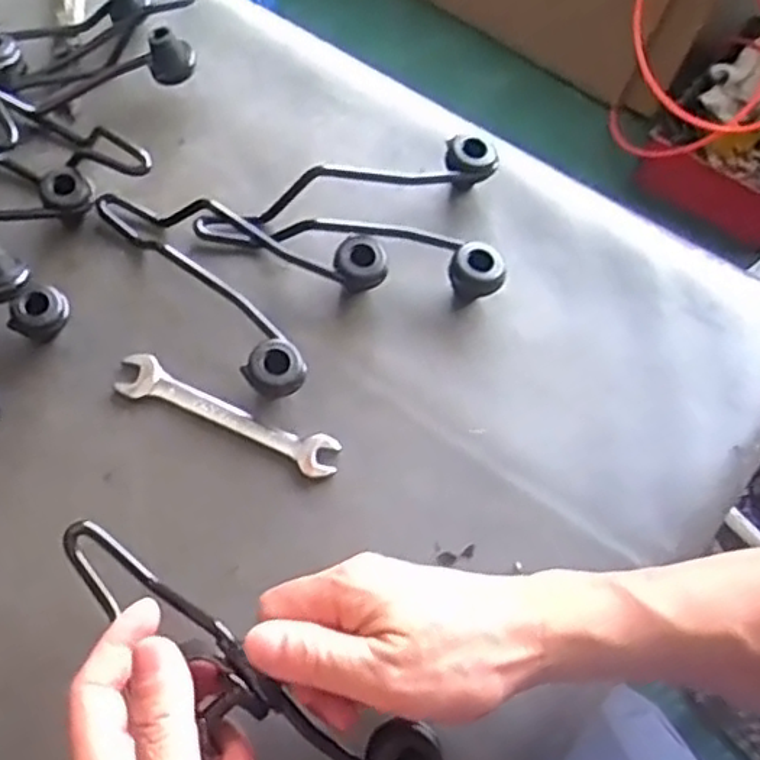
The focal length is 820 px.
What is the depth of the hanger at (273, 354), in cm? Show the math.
Edges: (105, 193), (289, 395)
Actual size parallel to the image plane ≈ 17.1 cm
Apparent size = √((289 − 105)² + (395 − 193)²) = 273 px
Depth = focal length × actual size ÷ apparent size = 820 × 17.1 ÷ 273 = 51.4 cm
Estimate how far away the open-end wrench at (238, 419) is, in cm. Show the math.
Edges: (121, 360), (336, 453)
Actual size parallel to the image plane ≈ 13.9 cm
Apparent size = √((336 − 121)² + (453 − 360)²) = 234 px
Depth = focal length × actual size ÷ apparent size = 820 × 13.9 ÷ 234 = 48.7 cm
